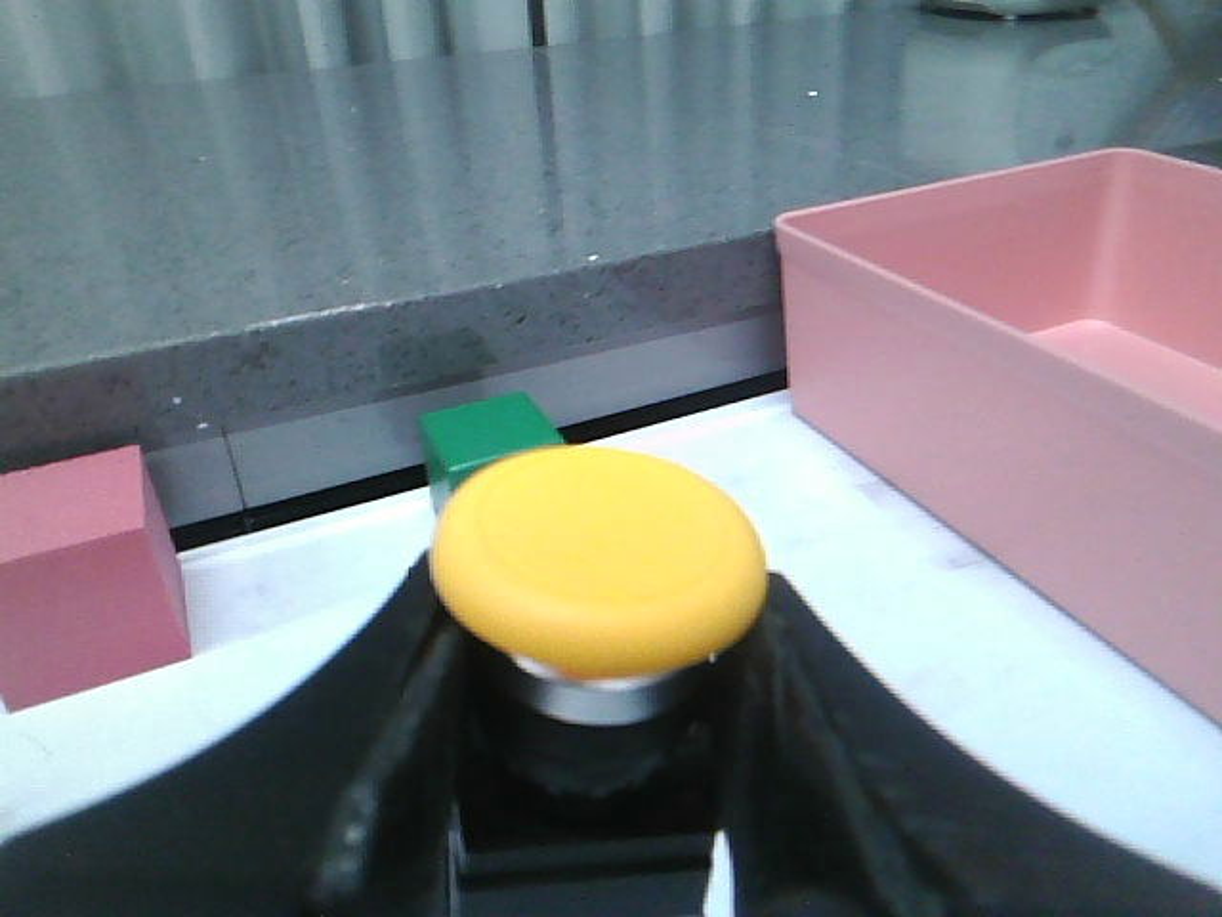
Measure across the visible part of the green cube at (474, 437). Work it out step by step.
Physical size: about 5.2 cm
Opposite edges: (426, 465), (534, 404)
Apparent size = sqrt((534 - 426)^2 + (465 - 404)^2) = 124 px
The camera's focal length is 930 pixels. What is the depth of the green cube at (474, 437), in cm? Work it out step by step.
Distance from the camera = focal length * physical size / apparent size = 930 * 5.2 / 124 = 39.0 cm
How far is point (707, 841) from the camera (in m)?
0.111
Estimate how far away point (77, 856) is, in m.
0.057
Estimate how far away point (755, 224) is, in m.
0.460
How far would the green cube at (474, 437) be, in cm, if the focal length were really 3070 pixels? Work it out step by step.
Distance from the camera = focal length * physical size / apparent size = 3070 * 5.2 / 124 = 128.7 cm
